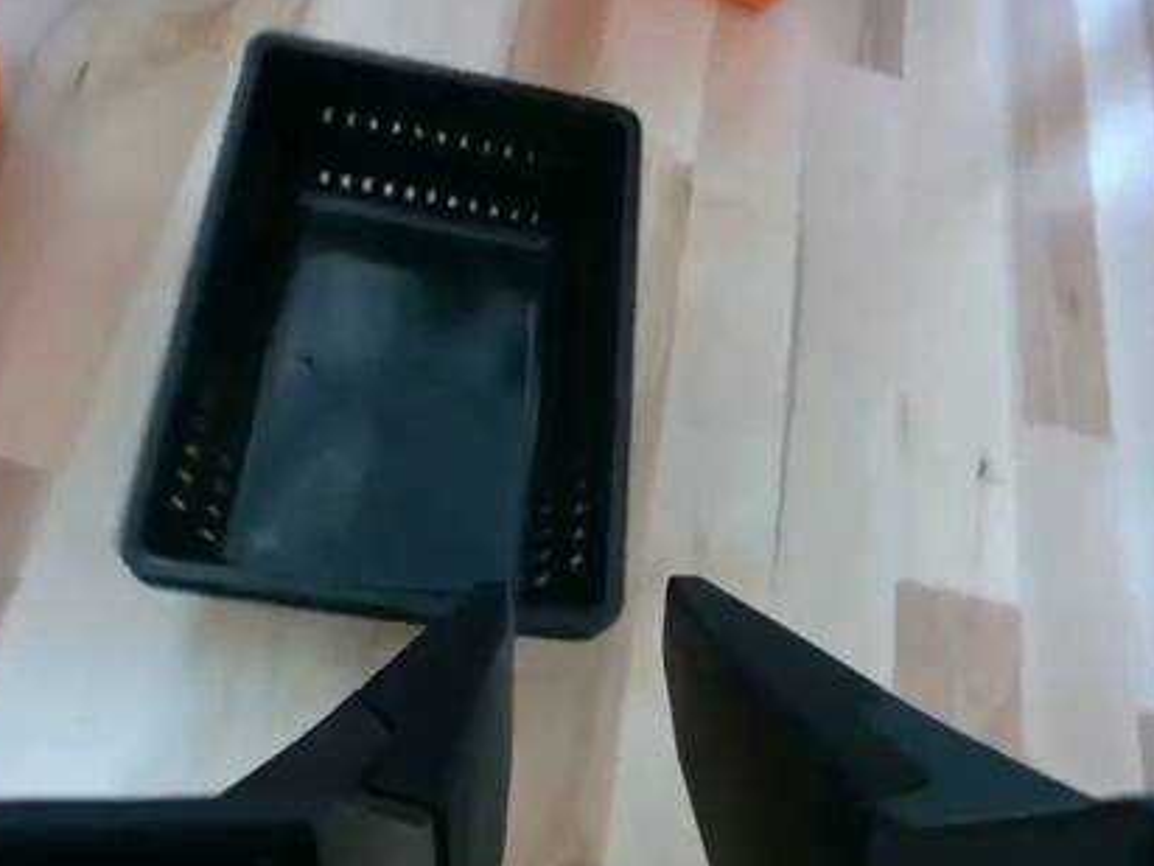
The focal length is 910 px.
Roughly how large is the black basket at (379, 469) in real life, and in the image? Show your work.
Actual size ≈ 11.2 cm
Opposite edges: (182, 303), (629, 378)
Size in pixels = √((629 − 182)² + (378 − 303)²) = 453 px
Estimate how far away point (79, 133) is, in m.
0.301
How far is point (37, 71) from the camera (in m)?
0.307
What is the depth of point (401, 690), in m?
0.076
